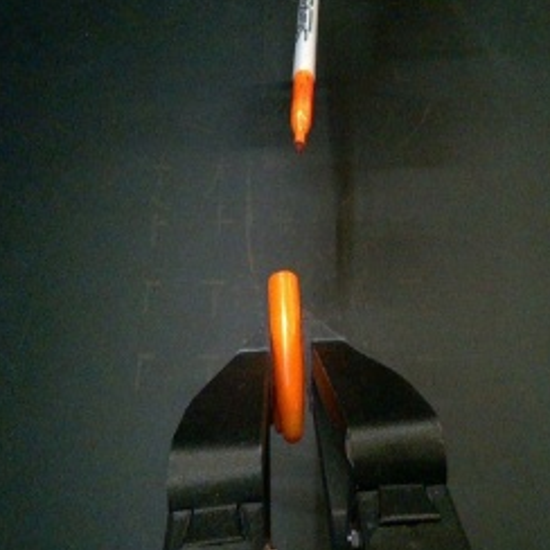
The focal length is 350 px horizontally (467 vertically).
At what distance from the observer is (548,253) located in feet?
0.802

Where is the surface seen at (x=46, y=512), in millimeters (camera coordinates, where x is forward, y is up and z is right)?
(219, -112, -144)

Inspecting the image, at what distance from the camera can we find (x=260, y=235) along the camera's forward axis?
267 millimetres

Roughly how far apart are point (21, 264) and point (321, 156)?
0.246m

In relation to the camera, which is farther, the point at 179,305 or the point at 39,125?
the point at 39,125

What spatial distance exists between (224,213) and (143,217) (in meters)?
0.066

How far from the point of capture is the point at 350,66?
1.024ft

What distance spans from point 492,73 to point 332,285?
0.202 m

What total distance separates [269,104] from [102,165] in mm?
148

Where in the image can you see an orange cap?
(285, 355)

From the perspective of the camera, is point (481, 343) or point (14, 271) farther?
point (14, 271)

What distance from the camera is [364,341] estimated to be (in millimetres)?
236

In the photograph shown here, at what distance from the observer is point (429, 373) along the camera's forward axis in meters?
0.226

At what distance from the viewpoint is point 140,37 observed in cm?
34.6

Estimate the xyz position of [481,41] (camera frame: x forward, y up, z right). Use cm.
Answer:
(30.9, 15.4, 18.2)

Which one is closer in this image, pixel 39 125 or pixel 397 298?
pixel 397 298

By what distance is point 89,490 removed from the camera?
0.221 metres

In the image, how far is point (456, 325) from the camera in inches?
9.20
